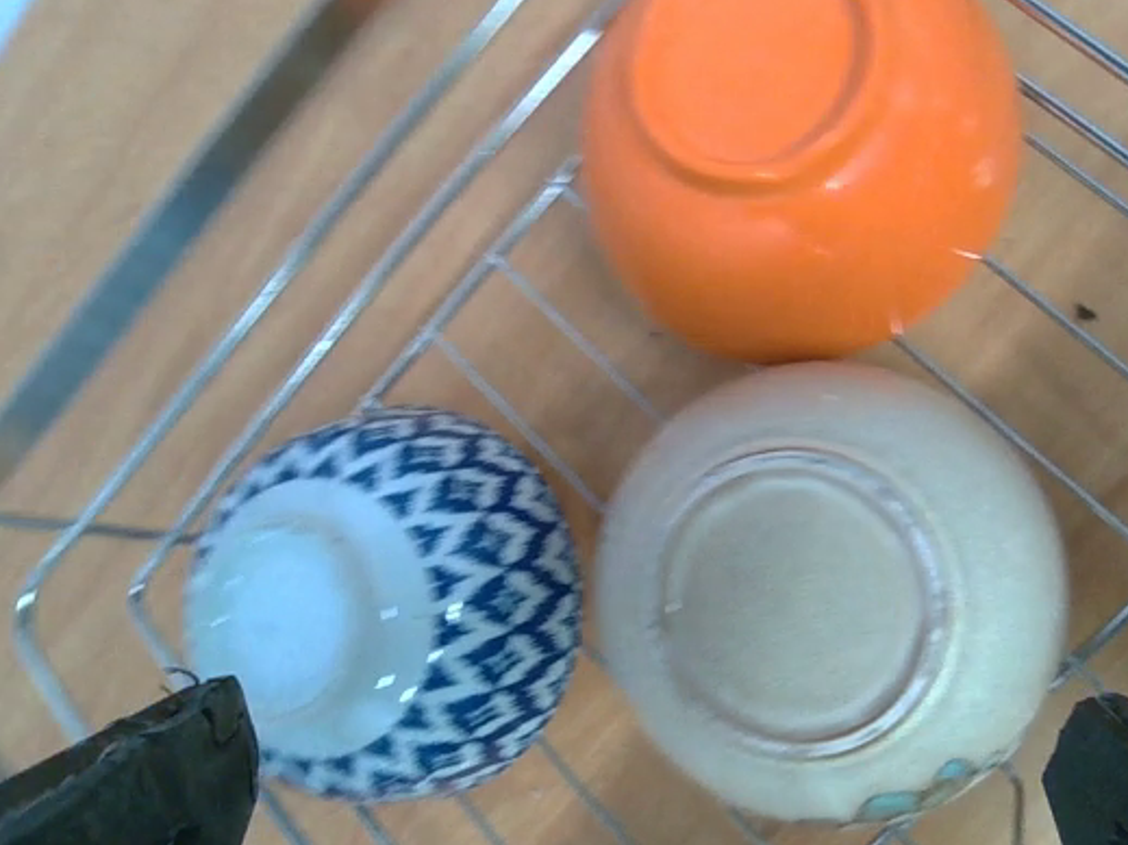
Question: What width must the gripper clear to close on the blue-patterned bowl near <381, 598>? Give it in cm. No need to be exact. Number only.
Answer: 10

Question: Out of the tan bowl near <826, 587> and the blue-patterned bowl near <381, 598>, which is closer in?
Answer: tan bowl

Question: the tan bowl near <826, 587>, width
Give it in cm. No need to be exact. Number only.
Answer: 10

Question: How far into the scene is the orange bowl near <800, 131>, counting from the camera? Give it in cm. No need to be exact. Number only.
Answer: 18

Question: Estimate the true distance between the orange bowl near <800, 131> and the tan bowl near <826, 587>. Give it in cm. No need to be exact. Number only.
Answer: 10

